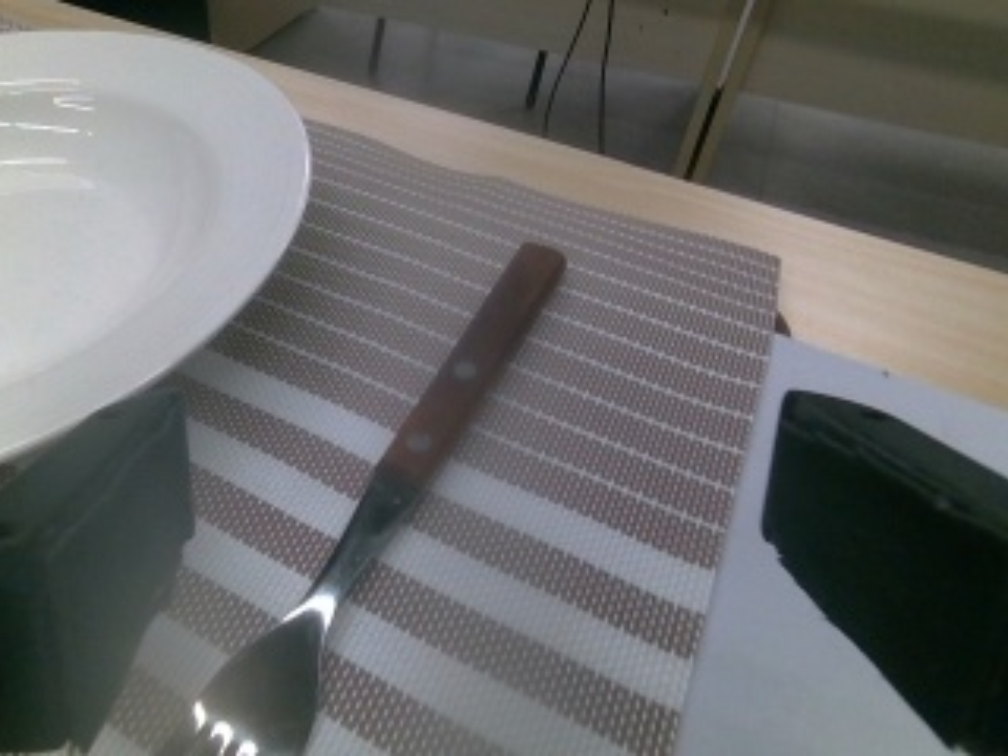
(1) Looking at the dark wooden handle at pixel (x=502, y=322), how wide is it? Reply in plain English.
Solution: Best guess: 14 mm.
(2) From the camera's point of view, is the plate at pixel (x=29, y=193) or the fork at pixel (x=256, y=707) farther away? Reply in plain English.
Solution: Looks like the plate.
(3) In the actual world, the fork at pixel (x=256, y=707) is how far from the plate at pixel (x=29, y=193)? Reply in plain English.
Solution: It's about 199 mm.
